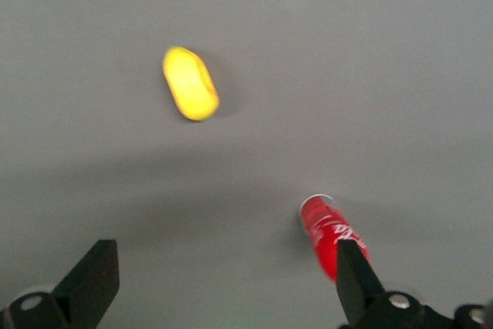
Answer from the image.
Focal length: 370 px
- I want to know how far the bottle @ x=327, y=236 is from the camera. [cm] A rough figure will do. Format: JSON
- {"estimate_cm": 39}
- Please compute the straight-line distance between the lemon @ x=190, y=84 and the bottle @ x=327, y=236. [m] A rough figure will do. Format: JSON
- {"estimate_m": 0.22}
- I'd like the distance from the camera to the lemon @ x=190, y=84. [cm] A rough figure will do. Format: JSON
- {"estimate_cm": 39}
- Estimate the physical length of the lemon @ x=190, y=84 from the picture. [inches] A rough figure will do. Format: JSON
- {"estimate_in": 3}
